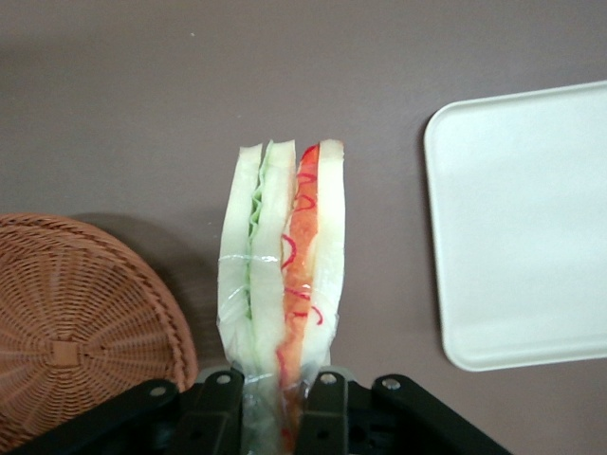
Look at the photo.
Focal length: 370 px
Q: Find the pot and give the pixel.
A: I don't see the pot anywhere in the frame.
Q: Give the pixel coordinates of the cream tray.
A: (525, 227)
Q: What's the as-the-crow-flies distance from the sandwich at (281, 275) to the spot at (145, 311), in cm?
A: Around 28.6 centimeters.
Q: Find the distance between the reddish-brown woven basket at (81, 327) and the camera. Answer in cm.
A: About 36.9 centimeters.
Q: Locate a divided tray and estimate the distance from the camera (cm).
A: I can't answer that: there isn't a divided tray in the photo.
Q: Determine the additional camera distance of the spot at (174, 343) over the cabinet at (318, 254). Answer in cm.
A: I can't answer that: there isn't a cabinet in the photo.
